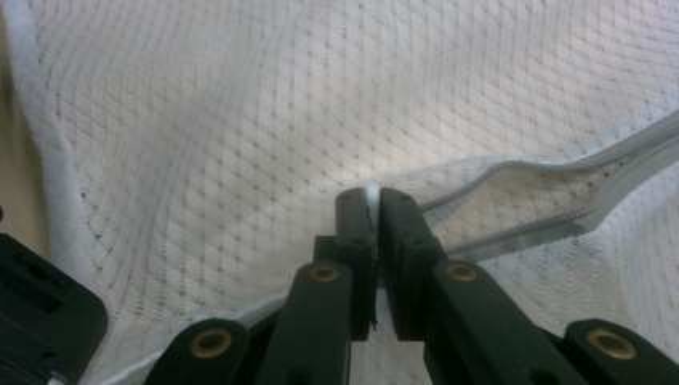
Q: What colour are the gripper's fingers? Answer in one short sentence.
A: The gripper's fingers are black.
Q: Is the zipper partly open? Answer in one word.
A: Yes
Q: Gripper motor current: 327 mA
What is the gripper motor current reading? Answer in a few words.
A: 327 mA
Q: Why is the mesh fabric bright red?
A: It isn't red; it's white.
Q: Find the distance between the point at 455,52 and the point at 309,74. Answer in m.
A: 0.059 metres
